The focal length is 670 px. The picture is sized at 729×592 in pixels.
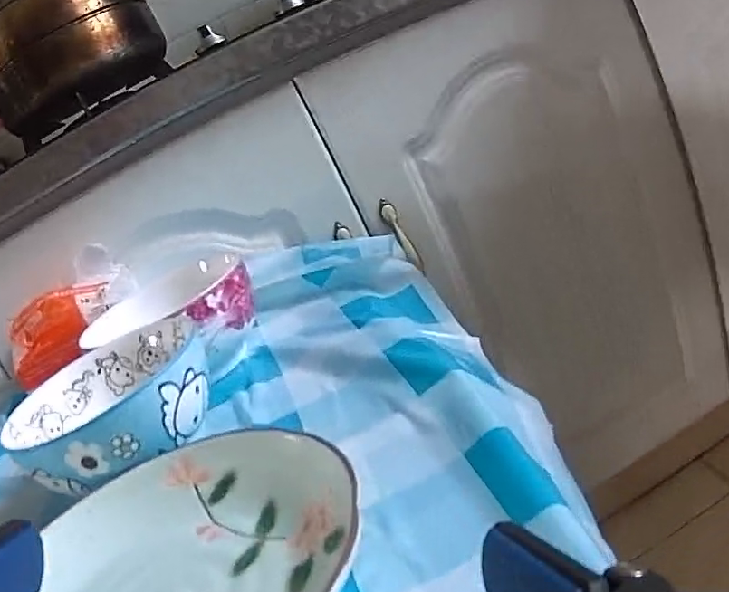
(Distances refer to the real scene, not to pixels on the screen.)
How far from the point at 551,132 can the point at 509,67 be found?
0.080m

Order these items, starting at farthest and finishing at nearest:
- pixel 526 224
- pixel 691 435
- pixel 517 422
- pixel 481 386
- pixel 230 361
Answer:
1. pixel 691 435
2. pixel 526 224
3. pixel 230 361
4. pixel 481 386
5. pixel 517 422

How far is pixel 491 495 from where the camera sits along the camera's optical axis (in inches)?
8.33

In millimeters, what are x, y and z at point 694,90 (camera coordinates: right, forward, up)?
(351, 628, 220)

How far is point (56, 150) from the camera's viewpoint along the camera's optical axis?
53.0cm

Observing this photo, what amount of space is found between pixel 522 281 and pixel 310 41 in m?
0.321

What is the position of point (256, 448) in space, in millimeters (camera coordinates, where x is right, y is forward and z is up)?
(-41, 250, -58)

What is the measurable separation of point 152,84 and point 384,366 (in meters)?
0.359

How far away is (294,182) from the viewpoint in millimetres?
612

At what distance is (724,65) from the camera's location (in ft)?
1.852

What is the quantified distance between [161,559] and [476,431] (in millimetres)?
128

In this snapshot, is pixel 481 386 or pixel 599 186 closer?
pixel 481 386

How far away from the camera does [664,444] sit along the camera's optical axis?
0.807m

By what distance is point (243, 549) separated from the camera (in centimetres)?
22.1

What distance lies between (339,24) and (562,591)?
554mm

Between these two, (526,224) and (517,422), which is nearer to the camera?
(517,422)

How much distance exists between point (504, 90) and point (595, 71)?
11.1 centimetres

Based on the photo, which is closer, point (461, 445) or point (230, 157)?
point (461, 445)

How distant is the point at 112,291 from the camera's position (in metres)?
0.527

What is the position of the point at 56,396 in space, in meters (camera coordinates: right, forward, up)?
(-0.167, 0.338, -0.054)

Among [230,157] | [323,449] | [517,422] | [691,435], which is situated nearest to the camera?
[323,449]

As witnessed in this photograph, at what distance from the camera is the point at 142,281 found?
0.594 m

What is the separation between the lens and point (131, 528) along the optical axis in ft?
0.824
